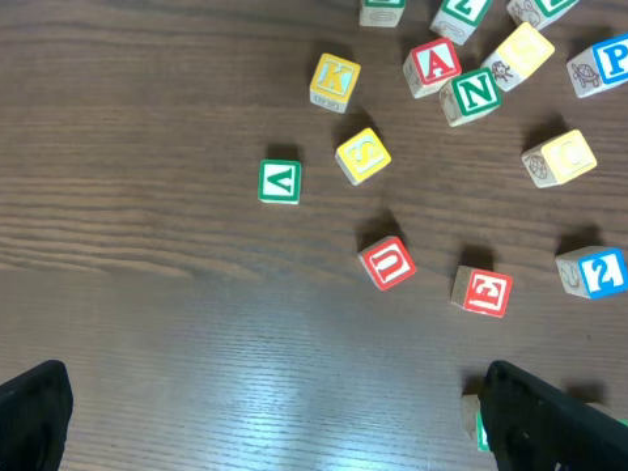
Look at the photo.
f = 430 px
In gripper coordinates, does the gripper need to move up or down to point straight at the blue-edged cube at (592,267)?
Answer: down
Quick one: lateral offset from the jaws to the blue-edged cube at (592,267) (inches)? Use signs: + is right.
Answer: +8.9
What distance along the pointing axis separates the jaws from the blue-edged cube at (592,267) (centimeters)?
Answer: 18.8
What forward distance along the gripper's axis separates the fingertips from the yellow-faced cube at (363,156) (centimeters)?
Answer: 23.6
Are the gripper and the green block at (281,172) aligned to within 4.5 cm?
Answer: yep
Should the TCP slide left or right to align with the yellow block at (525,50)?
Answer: right
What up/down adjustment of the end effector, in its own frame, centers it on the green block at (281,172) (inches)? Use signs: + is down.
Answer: +1.0
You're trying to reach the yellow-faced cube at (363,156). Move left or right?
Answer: right
